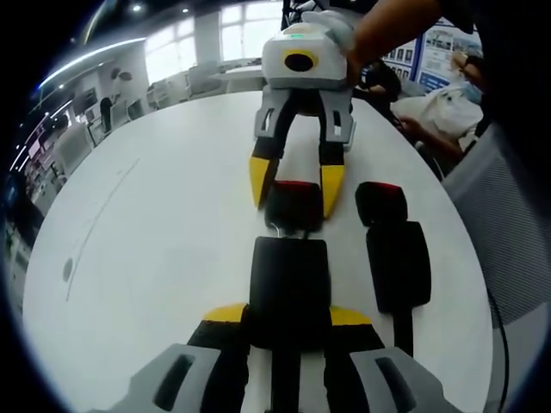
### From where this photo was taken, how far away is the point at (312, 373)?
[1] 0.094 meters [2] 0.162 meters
1

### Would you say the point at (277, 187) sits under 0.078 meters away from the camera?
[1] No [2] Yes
1

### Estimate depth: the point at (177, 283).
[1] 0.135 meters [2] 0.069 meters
1

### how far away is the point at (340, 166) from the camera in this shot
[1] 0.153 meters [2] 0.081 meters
1

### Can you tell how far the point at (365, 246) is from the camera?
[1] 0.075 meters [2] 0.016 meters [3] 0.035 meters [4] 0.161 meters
4

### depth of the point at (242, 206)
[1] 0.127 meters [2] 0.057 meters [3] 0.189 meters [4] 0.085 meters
3

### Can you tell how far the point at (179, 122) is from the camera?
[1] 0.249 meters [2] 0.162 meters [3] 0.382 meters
3

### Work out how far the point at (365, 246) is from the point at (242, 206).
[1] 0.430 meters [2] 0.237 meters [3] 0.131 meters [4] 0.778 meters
3

